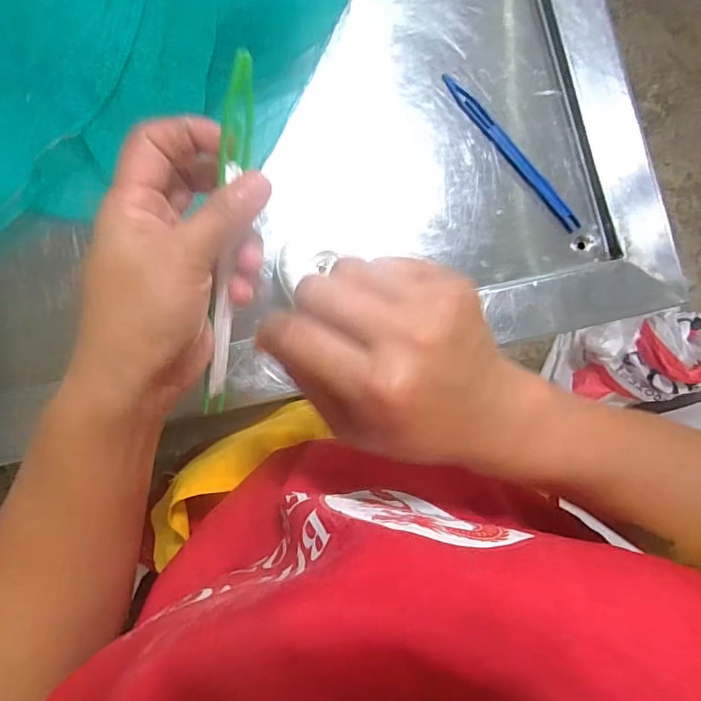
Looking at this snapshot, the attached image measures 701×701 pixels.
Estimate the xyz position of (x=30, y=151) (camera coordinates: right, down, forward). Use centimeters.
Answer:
(-24.5, -15.2, 38.6)

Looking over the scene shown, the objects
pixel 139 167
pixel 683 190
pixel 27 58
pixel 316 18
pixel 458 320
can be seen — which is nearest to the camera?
pixel 458 320

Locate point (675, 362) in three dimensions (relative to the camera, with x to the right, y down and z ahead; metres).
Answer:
(0.657, 0.024, 1.018)

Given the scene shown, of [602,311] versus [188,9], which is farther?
[602,311]

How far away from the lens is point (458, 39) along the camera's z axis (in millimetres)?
466

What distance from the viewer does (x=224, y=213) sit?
0.735 ft

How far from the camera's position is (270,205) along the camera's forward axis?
1.438 ft

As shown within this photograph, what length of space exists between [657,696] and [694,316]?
112.8cm

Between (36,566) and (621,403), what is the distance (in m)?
1.16

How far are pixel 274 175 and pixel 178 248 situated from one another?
10.05 inches

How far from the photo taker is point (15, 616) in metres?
0.23

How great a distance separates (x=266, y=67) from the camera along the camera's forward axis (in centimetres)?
41.9

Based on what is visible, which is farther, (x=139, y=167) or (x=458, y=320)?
(x=139, y=167)

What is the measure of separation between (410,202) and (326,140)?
3.68 inches

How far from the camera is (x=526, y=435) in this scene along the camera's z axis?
0.23 meters

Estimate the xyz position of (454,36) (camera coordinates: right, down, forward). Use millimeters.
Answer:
(96, -289, 466)

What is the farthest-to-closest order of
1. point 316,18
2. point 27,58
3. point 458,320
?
point 316,18 > point 27,58 > point 458,320

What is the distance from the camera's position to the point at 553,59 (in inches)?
18.54

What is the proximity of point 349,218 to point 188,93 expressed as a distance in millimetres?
162

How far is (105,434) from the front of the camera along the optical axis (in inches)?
8.65

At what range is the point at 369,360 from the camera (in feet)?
0.61

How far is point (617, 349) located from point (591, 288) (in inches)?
29.04

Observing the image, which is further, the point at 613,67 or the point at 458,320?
the point at 613,67
